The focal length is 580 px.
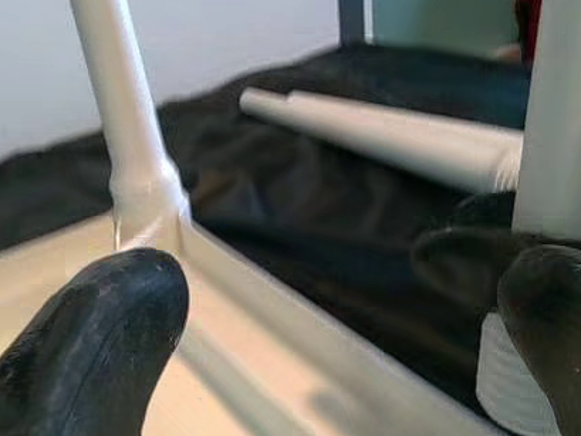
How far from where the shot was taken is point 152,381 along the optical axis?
87 millimetres

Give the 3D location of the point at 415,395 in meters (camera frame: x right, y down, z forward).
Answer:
(0.051, 0.073, 0.230)

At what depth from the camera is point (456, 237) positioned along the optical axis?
195mm

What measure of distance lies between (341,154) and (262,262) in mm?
184

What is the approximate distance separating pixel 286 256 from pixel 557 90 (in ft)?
0.719

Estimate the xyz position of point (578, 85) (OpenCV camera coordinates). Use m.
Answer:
(0.084, -0.038, 0.165)

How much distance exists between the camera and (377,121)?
1.648 ft

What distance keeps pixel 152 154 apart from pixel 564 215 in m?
0.254

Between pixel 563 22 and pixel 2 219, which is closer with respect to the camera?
pixel 563 22

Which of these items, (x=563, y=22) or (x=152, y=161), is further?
(x=152, y=161)

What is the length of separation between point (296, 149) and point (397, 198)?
5.27 inches

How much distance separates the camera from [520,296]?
0.094 metres

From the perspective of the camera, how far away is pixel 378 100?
60.4cm

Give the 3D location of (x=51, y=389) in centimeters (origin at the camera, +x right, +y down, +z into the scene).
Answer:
(-2.5, 1.8, 6.1)

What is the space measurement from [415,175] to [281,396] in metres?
0.265

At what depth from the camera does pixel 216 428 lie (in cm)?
23.6

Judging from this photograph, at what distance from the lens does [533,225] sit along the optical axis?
18.4 cm

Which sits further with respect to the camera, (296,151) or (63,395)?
(296,151)

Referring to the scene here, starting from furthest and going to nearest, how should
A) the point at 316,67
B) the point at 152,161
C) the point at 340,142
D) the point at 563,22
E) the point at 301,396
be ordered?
the point at 316,67 → the point at 340,142 → the point at 152,161 → the point at 301,396 → the point at 563,22

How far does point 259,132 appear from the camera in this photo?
57.1 cm

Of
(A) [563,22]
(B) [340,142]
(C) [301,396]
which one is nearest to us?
(A) [563,22]

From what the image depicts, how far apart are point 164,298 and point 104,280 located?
0.51 inches

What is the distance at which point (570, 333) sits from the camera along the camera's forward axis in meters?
0.080
